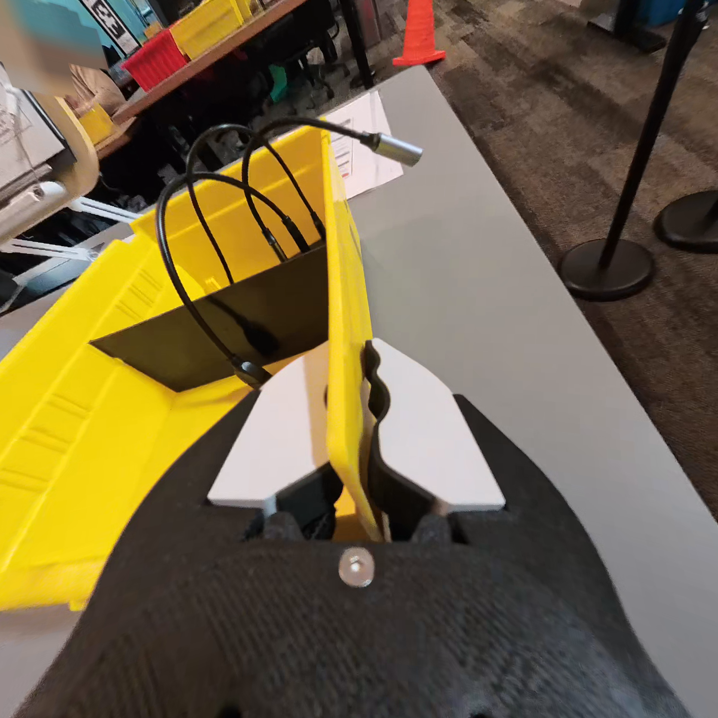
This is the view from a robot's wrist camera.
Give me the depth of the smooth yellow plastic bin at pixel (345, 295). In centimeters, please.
About 12.4 cm
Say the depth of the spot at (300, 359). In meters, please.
About 0.111 m
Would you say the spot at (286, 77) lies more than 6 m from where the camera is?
No
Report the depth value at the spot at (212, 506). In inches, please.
About 2.5 in
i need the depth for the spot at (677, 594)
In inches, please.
About 4.6 in
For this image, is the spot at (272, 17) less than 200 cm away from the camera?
Yes
